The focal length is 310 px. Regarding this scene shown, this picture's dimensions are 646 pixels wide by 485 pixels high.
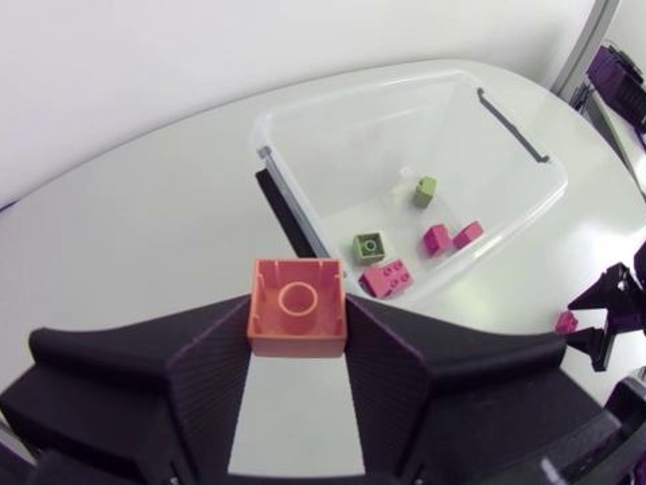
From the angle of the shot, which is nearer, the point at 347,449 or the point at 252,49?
the point at 347,449

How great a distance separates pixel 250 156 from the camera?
1.435ft

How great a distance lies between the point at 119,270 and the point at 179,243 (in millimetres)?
95

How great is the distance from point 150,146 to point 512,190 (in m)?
0.547

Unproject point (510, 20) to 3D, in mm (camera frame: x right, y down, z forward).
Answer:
(604, -656, 619)

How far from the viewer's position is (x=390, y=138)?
336 millimetres

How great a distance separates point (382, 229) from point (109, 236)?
384mm

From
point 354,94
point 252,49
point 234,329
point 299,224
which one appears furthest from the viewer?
point 252,49

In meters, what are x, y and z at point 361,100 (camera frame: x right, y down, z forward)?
(0.039, -0.136, 0.271)

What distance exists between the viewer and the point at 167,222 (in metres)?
0.377

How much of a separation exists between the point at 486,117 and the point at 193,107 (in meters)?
0.467

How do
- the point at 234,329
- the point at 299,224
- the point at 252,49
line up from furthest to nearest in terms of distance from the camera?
the point at 252,49, the point at 299,224, the point at 234,329

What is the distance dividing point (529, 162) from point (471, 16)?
57.8 cm

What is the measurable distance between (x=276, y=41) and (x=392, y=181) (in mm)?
310

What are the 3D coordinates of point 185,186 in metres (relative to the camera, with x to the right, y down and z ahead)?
(-0.199, -0.079, 0.404)

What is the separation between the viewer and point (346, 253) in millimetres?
380

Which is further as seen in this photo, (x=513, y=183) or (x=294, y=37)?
(x=294, y=37)

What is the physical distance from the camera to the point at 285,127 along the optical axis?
249 millimetres

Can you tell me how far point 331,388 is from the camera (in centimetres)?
30.8

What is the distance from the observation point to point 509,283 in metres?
0.380

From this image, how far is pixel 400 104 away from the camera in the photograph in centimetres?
29.9

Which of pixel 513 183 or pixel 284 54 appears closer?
pixel 513 183

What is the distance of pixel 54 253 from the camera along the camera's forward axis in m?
0.333
